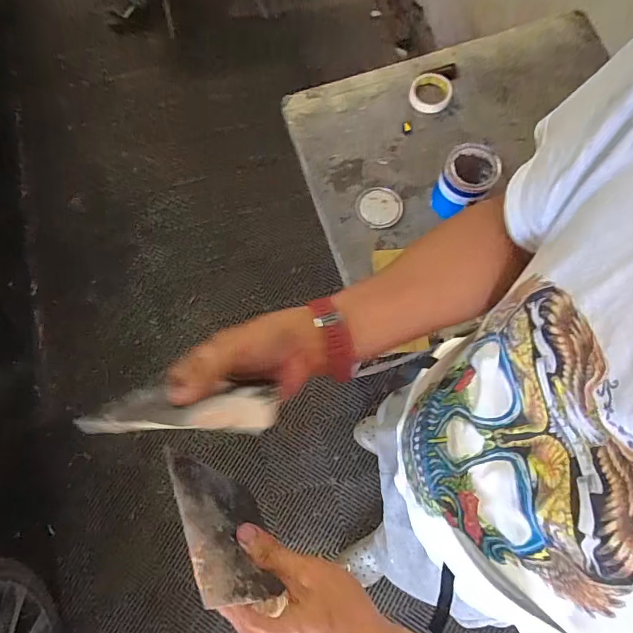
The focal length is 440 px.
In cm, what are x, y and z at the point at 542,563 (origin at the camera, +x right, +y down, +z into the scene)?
(15.2, 16.7, 30.0)

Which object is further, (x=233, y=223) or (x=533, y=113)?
(x=233, y=223)

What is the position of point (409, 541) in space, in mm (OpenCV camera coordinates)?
(136, 335, 648)

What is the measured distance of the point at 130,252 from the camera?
5.445ft

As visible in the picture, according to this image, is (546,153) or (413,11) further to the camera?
(413,11)

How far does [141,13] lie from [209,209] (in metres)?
0.81

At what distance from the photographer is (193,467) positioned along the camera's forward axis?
371 mm

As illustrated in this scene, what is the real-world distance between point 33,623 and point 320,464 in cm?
90.7

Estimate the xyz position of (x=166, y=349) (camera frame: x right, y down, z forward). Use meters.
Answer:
(-0.543, 0.119, 1.561)

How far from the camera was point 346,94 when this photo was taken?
1086 mm

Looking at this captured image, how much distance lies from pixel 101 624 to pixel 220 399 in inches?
55.85

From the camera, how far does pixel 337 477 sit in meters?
1.41

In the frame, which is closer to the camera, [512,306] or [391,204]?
[512,306]

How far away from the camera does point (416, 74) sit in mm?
1101

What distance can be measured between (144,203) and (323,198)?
3.221 feet

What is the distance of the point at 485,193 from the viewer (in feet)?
3.00

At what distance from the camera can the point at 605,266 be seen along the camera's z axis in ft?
0.85

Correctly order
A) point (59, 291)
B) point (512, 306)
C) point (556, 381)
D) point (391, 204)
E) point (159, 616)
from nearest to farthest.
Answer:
point (556, 381) → point (512, 306) → point (391, 204) → point (159, 616) → point (59, 291)

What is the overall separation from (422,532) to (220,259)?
1.29 meters

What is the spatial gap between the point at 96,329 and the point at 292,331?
53.71 inches

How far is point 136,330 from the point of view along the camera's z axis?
5.134ft

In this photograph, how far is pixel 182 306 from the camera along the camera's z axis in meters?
1.59

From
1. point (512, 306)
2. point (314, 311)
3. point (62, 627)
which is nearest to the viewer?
point (512, 306)
